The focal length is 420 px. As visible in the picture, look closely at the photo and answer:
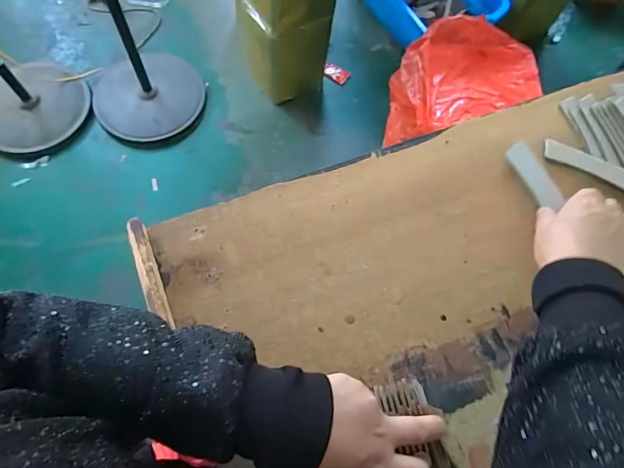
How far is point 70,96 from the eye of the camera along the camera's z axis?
1.46 metres

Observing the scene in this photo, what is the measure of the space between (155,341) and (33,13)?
1.90 metres

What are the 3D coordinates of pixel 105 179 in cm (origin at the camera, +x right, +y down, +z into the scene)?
(-71.7, -18.7, 142.7)

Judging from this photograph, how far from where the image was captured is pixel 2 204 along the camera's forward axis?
135.6cm

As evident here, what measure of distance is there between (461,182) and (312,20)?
1025 millimetres

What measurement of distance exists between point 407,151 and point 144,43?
5.025 feet

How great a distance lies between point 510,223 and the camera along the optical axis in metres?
0.48

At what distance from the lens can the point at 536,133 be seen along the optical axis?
0.51 metres

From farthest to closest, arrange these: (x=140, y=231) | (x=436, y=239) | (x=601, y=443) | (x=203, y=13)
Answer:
(x=203, y=13) > (x=436, y=239) > (x=140, y=231) > (x=601, y=443)

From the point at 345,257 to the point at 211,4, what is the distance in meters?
1.61

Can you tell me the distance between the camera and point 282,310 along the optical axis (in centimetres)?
41.7

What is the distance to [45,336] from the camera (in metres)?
0.27

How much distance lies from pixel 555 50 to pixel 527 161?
1.58m

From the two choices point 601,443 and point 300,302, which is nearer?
point 601,443

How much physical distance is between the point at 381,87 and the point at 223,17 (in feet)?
2.21

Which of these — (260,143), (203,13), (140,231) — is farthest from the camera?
(203,13)

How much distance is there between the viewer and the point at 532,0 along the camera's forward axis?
1554mm

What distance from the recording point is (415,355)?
1.353ft

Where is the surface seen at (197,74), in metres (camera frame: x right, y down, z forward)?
(-0.431, -0.600, 1.570)

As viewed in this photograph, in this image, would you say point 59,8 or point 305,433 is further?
point 59,8

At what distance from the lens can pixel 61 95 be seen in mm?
1464

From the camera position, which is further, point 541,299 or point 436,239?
point 436,239

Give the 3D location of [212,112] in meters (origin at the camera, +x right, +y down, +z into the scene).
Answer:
(-0.363, -0.444, 1.523)
